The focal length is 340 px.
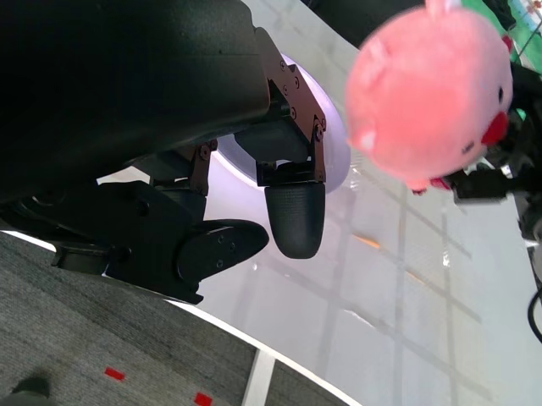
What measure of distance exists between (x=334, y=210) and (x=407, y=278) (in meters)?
0.127

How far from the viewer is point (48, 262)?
0.780 metres

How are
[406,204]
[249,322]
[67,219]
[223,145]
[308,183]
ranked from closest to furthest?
[67,219] < [308,183] < [249,322] < [223,145] < [406,204]

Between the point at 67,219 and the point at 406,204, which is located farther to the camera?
the point at 406,204

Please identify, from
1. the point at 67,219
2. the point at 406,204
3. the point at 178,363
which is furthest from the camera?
the point at 178,363

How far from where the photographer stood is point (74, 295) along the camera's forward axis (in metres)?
0.782

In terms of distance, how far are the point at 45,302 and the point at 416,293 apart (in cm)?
77.5

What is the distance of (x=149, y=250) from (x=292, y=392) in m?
1.041

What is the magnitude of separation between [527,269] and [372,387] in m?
0.500

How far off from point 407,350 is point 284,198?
293 mm

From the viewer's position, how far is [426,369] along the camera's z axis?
0.355 m

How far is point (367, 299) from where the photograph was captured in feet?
1.146

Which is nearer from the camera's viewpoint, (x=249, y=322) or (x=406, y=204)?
(x=249, y=322)

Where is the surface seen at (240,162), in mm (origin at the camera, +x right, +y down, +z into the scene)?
(-32, -37, 307)

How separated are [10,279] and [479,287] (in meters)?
0.914

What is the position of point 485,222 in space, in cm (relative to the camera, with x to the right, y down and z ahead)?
(37.9, 3.6, 60.1)

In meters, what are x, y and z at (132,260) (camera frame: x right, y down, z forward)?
(-0.036, 0.015, 0.085)

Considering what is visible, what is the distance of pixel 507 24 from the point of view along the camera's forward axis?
100.6 cm

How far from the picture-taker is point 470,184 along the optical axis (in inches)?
10.91

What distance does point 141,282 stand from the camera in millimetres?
87

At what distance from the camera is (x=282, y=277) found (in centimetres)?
29.8

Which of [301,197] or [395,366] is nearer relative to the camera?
[301,197]

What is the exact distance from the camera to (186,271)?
0.099 m
